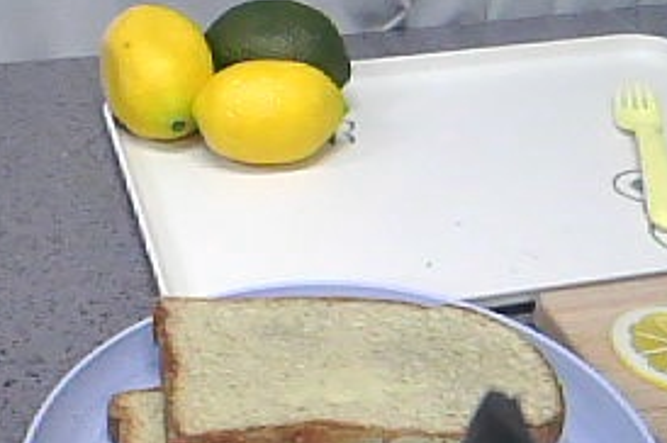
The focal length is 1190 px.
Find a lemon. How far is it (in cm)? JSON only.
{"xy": [157, 62], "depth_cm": 65.0}
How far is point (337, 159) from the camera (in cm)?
67.9
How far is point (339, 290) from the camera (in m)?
0.516
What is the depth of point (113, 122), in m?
0.687
